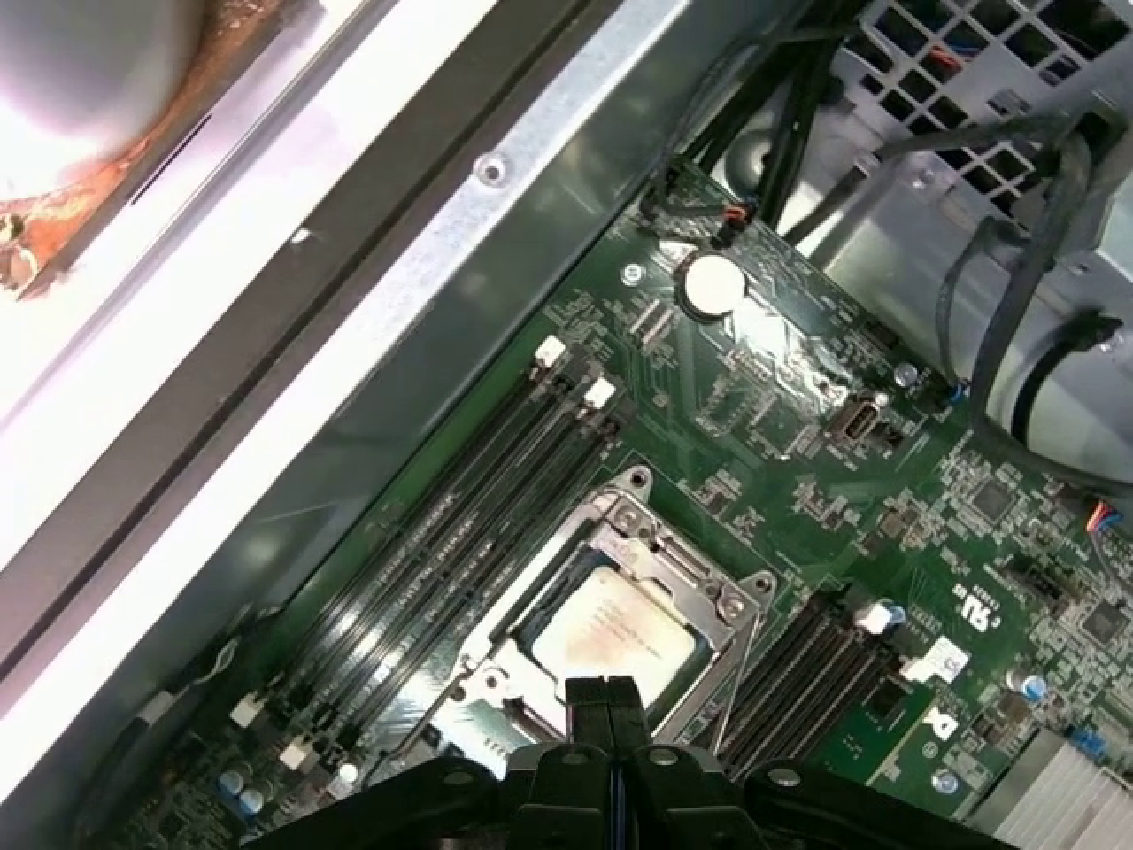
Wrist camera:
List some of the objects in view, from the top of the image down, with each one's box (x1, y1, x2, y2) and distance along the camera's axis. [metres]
1. silver metal cylinder: [0, 0, 205, 200], 0.229 m
2. black cable: [756, 0, 864, 228], 0.248 m
3. black cable: [784, 117, 1066, 244], 0.195 m
4. black cable: [970, 133, 1133, 499], 0.172 m
5. green motherboard: [119, 211, 1133, 848], 0.241 m
6. black cable: [935, 216, 1025, 388], 0.250 m
7. black cable: [1011, 312, 1122, 444], 0.251 m
8. black memory slot: [296, 382, 570, 687], 0.234 m
9. black memory slot: [326, 404, 577, 708], 0.234 m
10. black memory slot: [354, 421, 616, 730], 0.234 m
11. black cable: [1087, 528, 1133, 600], 0.226 m
12. black cable: [67, 717, 150, 850], 0.188 m

